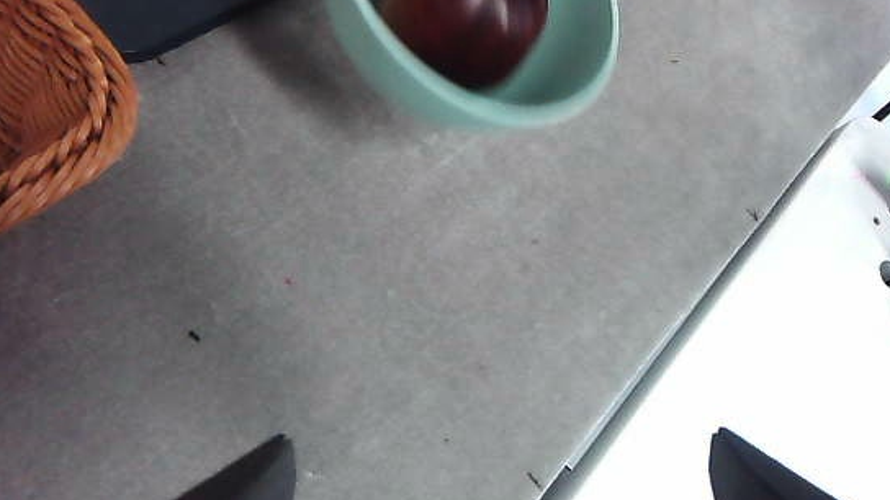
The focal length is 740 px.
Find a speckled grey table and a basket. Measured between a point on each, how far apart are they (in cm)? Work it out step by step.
Speckled grey table: at (380, 306), depth ≈ 33.3 cm
Basket: at (43, 95), depth ≈ 26.1 cm
Offset in the image plane ≈ 13.1 cm
Depth offset = 33.3 − 26.1 = 7.2 cm
Straight-line distance = √(offset in the image plane² + depth offset²) = √(13.1² + 7.2²) = 14.9 cm
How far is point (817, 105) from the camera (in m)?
0.51
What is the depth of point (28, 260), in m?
0.28
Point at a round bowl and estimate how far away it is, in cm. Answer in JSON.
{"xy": [578, 53], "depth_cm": 33.6}
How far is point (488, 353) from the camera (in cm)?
34.8
